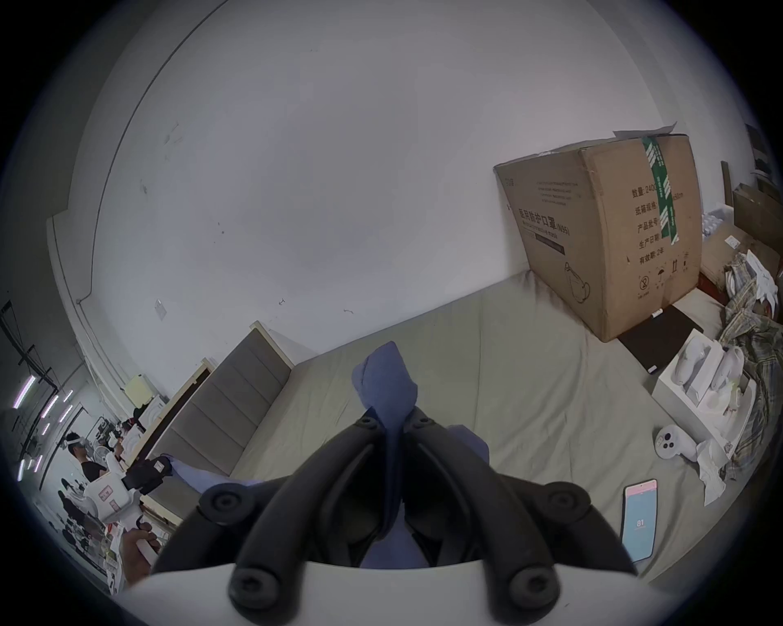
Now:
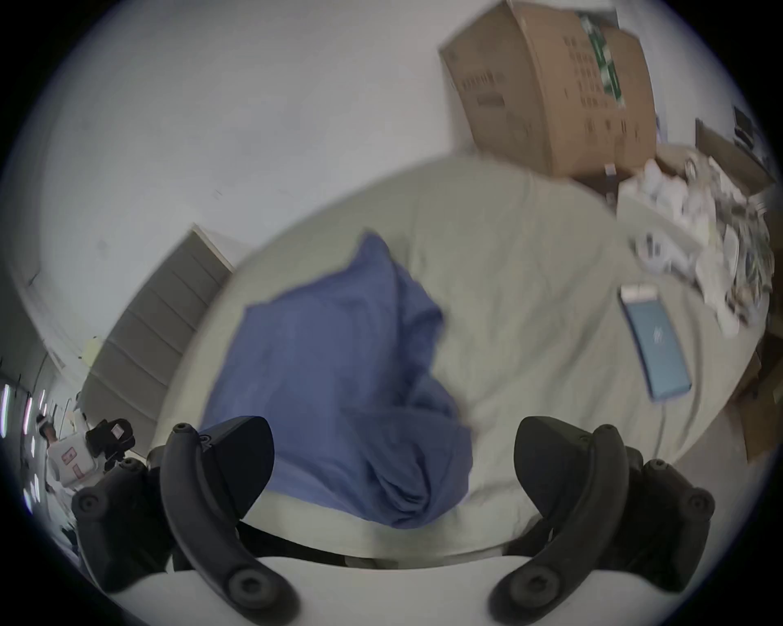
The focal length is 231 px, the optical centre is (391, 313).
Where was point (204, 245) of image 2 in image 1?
[268, 345]
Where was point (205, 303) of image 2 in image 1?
[267, 402]
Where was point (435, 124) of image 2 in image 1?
[492, 251]
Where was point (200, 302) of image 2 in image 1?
[263, 401]
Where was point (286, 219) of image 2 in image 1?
[348, 334]
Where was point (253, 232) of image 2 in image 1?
[316, 340]
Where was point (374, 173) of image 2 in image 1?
[434, 301]
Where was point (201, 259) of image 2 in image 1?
[264, 359]
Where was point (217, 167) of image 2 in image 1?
[281, 277]
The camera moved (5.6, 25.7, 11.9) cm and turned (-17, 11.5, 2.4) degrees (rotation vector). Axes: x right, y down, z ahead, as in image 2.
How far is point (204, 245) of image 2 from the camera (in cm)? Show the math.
In image 1: (268, 345)
Lens distortion: too large to triangulate
Depth ≈ 101.1 cm
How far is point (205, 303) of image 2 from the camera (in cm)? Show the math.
In image 1: (267, 402)
Lens distortion: too large to triangulate
Depth ≈ 94.1 cm
